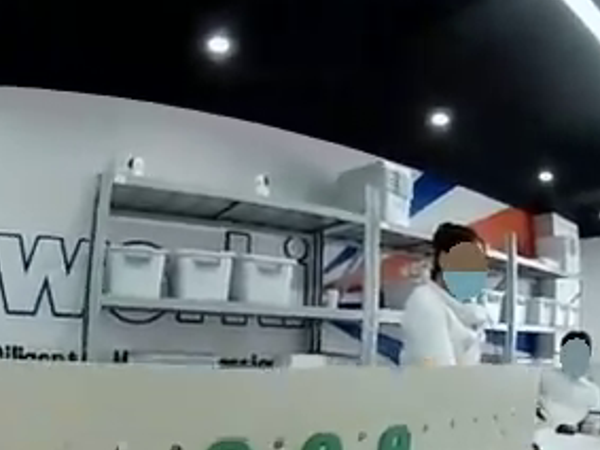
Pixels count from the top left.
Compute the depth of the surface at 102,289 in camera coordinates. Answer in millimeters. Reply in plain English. Measured from the camera, the surface at 102,289 is 1995 millimeters away.
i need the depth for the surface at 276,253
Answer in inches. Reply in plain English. The depth of the surface at 276,253 is 116.8 inches.
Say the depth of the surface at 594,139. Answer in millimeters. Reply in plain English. From the lens, the surface at 594,139 is about 3405 millimeters away.
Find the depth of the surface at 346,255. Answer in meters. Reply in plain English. The estimated depth of the surface at 346,255 from the camera is 3.235 meters.
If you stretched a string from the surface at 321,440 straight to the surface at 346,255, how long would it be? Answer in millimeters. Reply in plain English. The Euclidean distance from the surface at 321,440 to the surface at 346,255 measures 3044 millimeters.
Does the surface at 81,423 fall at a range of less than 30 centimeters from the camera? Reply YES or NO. YES.
